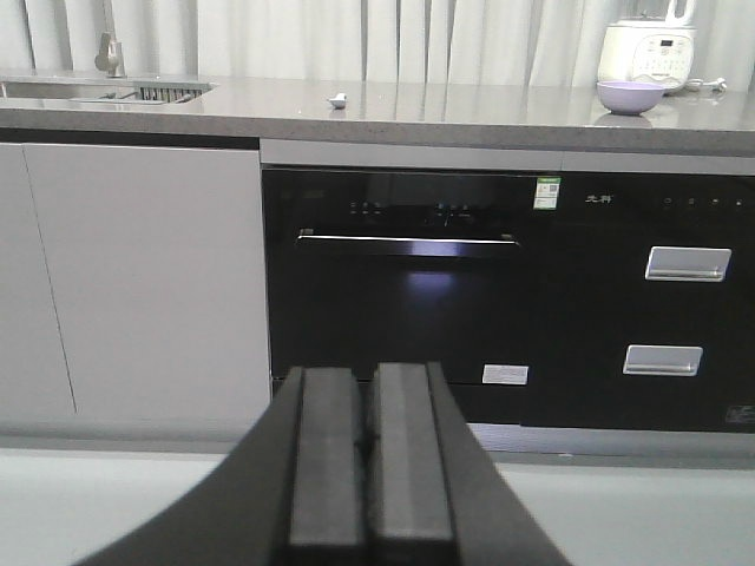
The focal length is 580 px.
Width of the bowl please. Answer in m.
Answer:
0.067 metres
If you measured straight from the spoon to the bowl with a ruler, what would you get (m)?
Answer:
0.586 metres
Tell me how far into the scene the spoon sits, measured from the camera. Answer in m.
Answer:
1.205 metres
